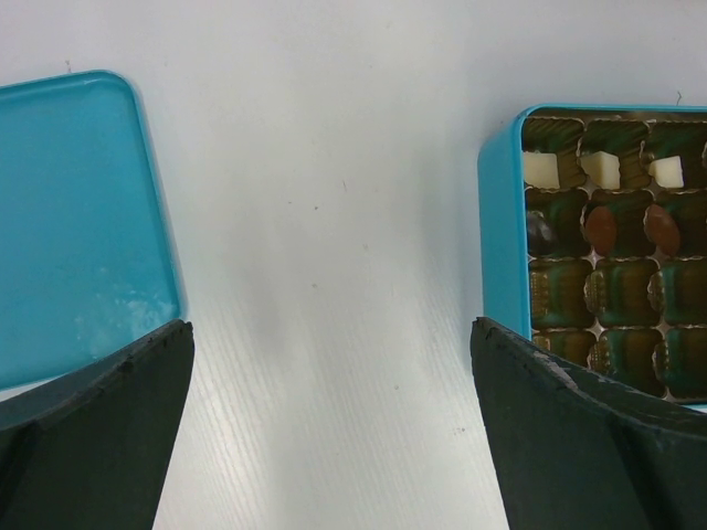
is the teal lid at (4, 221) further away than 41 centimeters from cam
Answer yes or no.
No.
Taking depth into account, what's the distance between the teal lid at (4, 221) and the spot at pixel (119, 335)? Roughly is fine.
Around 10 centimeters.
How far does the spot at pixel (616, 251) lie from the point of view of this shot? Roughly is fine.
Around 32 centimeters.
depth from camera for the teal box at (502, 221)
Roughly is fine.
Around 30 centimeters.
